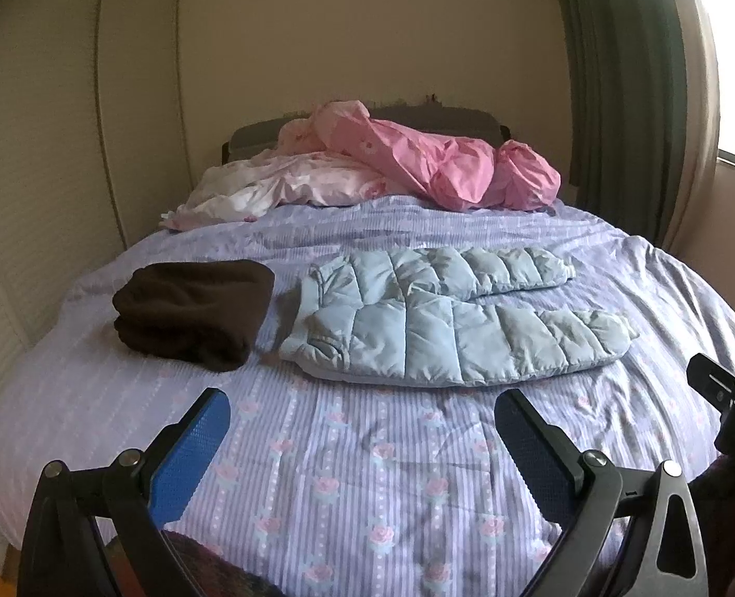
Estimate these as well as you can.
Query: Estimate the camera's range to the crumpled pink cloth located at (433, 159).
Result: 35.3 inches
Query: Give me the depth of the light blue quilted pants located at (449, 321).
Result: 16.5 inches
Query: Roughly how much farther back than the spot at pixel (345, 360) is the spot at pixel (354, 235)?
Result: 13.9 inches
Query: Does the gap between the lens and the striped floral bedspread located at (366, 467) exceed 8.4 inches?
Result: yes
